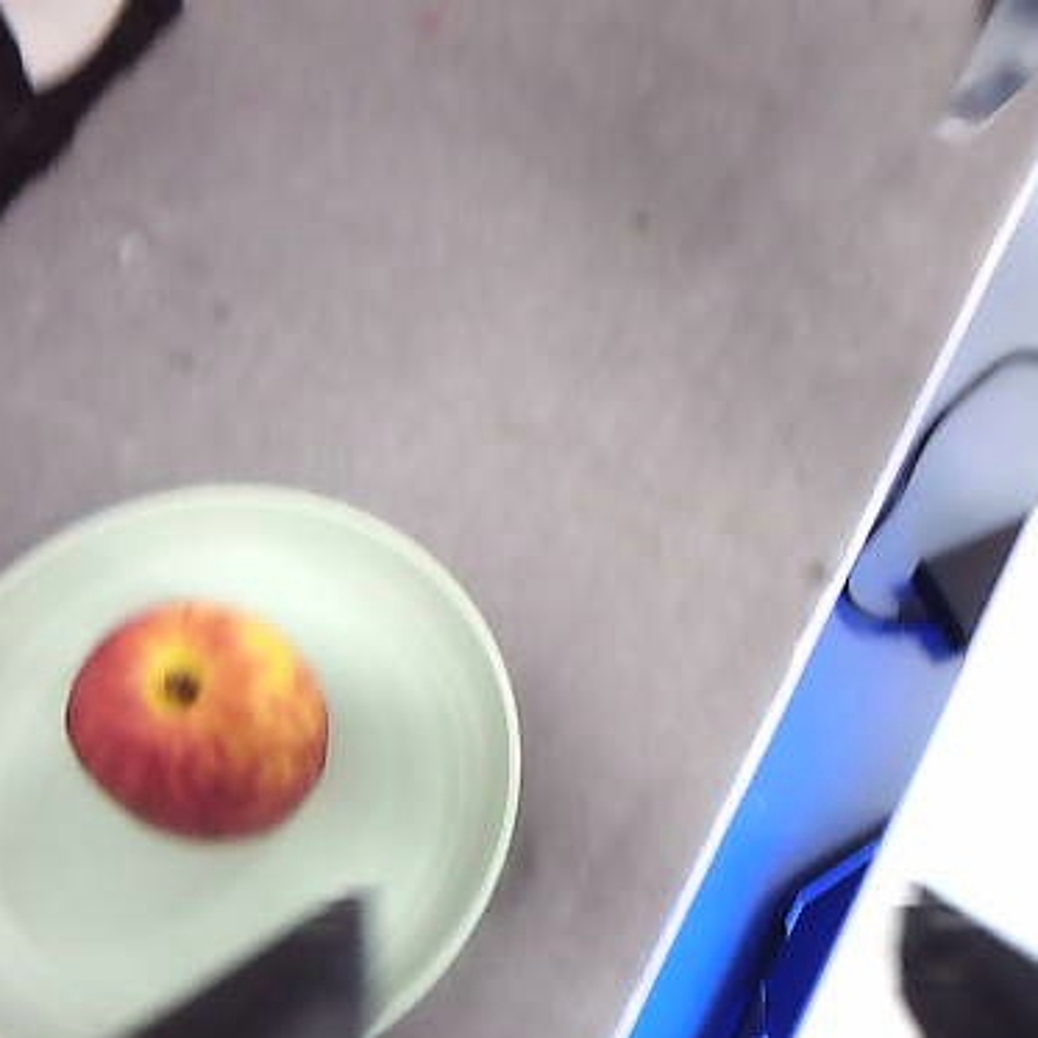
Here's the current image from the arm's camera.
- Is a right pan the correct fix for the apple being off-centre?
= no
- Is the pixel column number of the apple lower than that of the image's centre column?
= yes
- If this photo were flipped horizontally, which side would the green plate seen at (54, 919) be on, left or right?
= right
